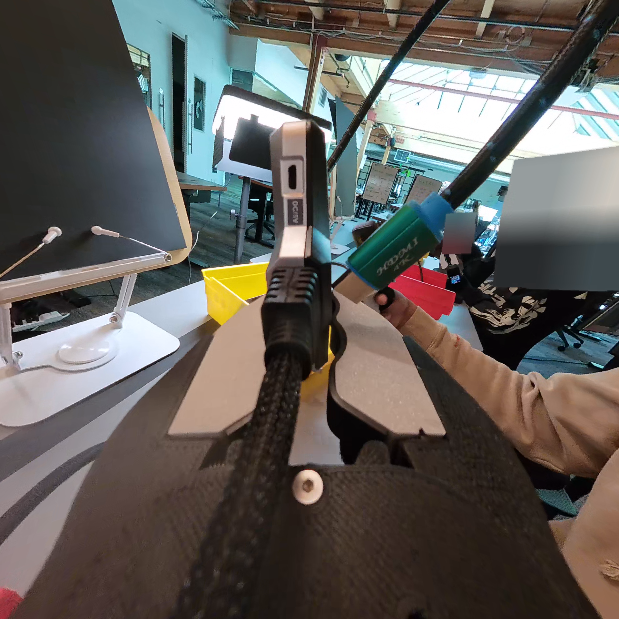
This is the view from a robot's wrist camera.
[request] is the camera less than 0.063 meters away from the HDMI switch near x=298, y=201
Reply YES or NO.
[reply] NO
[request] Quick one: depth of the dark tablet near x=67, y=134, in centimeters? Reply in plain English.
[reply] Seen from the camera, the dark tablet near x=67, y=134 lies at a depth of 29.9 centimeters.
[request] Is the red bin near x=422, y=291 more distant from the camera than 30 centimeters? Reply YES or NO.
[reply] YES
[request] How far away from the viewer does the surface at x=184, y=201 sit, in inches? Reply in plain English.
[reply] The surface at x=184, y=201 sits 73.9 inches from the camera.
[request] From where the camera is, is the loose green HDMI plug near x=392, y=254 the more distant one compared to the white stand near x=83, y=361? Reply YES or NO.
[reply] NO
